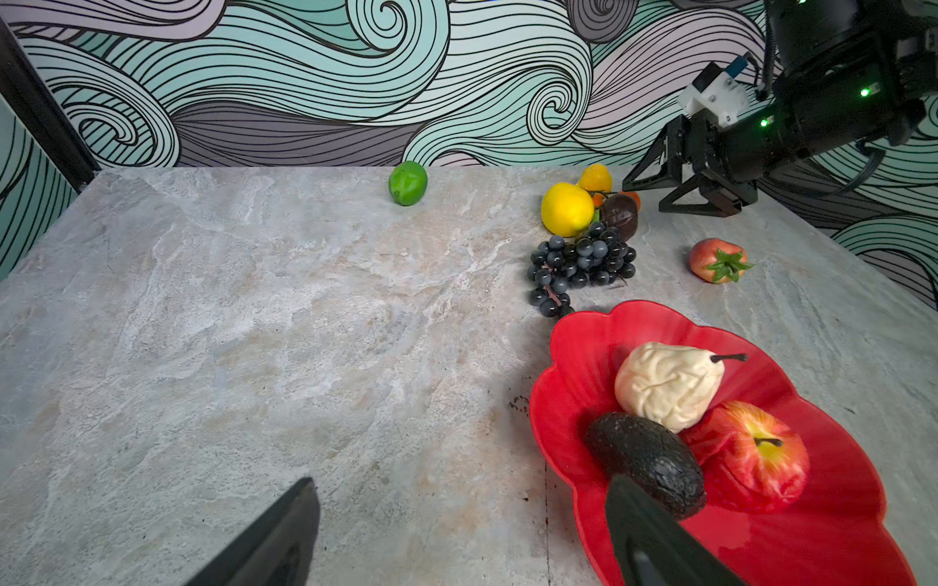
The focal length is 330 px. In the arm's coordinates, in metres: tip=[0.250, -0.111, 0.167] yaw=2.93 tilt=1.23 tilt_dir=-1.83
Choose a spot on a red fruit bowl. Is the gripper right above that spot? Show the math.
Red fruit bowl: at (563, 355)
Going straight down, the gripper lands at: (433, 566)
Gap right in the image ~ 0.105 m
Gap up in the image ~ 0.138 m
Image right, in the arm's axes = (cos(yaw), sin(yaw)) = (cos(2.93), sin(2.93)) = (-0.978, 0.210)
Image up, in the arm's axes = (-sin(yaw), cos(yaw)) = (-0.210, -0.978)
Move = gap right * image right + gap up * image up = 0.105 * (-0.978, 0.210) + 0.138 * (-0.210, -0.978) = (-0.132, -0.113) m
Target = tip + move = (0.250, -0.111) + (-0.132, -0.113) = (0.118, -0.224) m
Length of the move = sqrt((-0.132)**2 + (-0.113)**2) = 0.174 m
Lined up (within 0.02 m)? 0.174 >= 0.02, so no
